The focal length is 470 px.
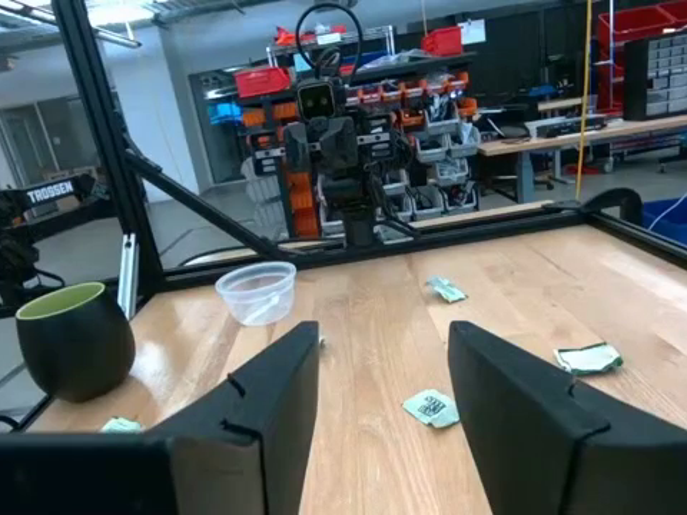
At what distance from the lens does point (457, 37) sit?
2252 millimetres

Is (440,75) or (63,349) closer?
(63,349)

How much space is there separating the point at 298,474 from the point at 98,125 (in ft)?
2.393

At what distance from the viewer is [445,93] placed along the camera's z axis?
2.194 meters

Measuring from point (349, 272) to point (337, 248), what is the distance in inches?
4.43

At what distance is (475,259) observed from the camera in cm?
67.6

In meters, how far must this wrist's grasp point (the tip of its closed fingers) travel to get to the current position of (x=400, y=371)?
0.340

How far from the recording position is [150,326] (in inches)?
24.81

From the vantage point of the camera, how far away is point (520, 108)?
2626 millimetres

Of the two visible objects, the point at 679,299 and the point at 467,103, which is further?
the point at 467,103

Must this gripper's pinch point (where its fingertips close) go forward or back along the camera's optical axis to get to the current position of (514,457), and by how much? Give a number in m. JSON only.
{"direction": "back", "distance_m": 0.034}

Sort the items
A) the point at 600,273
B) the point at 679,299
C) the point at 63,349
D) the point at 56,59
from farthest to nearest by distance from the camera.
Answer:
1. the point at 56,59
2. the point at 600,273
3. the point at 679,299
4. the point at 63,349

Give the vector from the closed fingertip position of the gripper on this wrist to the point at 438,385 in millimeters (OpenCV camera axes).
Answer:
(74, 92, 295)

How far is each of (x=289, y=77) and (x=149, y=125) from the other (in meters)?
3.248

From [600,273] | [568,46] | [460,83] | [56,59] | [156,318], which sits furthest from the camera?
[56,59]

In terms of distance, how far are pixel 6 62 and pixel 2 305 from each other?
16.690 feet

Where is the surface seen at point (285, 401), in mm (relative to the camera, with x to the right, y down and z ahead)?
(-9, 22, 70)

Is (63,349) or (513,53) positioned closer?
(63,349)

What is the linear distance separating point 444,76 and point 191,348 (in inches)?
79.80

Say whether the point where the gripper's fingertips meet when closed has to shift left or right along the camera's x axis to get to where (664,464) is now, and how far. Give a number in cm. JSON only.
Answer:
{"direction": "right", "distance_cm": 2.3}

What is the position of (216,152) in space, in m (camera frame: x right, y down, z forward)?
(-1.430, -1.185, 5.203)

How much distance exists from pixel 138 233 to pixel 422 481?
0.596m

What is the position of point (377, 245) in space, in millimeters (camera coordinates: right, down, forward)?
(54, -20, 755)

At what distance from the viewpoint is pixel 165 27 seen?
4830mm

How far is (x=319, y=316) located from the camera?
0.577m

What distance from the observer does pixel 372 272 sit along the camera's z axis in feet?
2.270

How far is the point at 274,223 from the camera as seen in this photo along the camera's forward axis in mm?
2650
